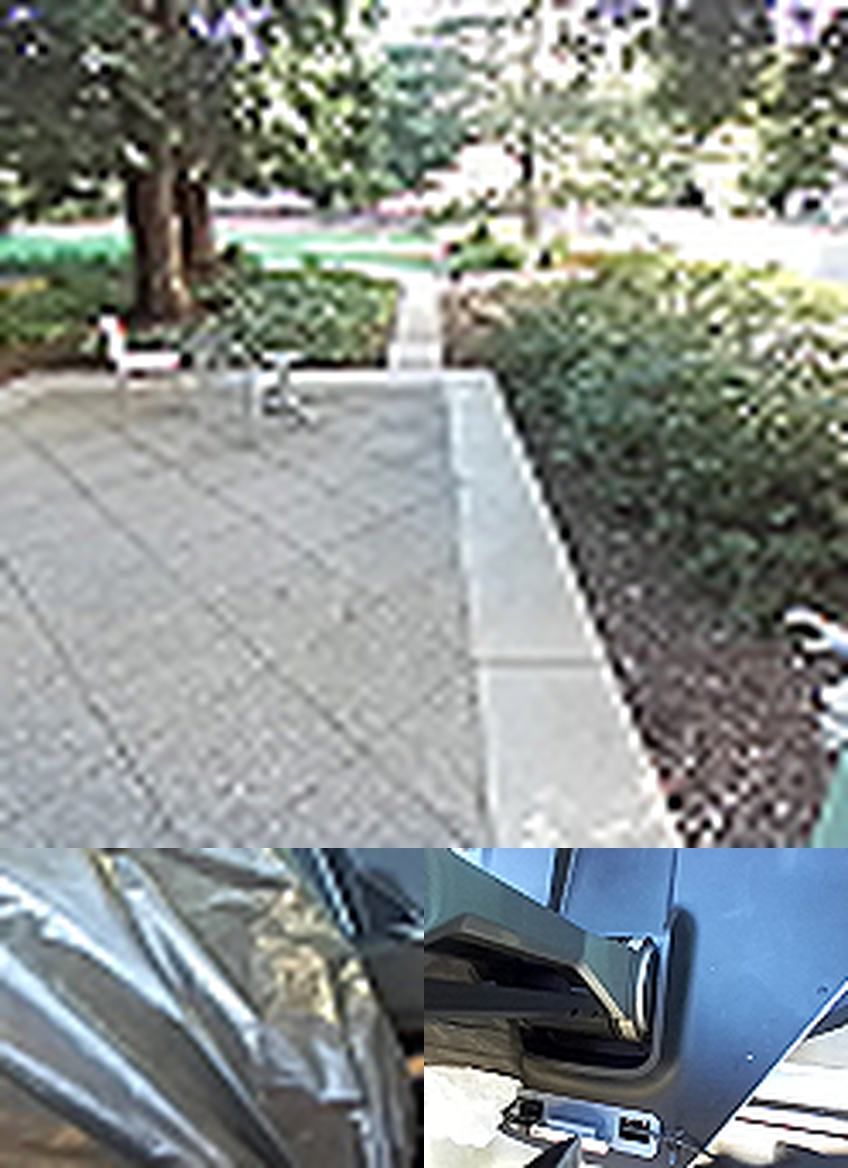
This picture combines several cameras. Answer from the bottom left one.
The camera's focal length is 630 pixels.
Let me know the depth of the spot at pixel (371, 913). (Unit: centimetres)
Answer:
51.6
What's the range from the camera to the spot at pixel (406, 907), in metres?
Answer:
0.530
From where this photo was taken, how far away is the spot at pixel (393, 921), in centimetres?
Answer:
51.7
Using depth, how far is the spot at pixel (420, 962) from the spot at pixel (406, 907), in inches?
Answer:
13.1
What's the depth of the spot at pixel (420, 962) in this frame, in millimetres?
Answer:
217
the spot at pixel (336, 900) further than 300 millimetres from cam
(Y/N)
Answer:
Y
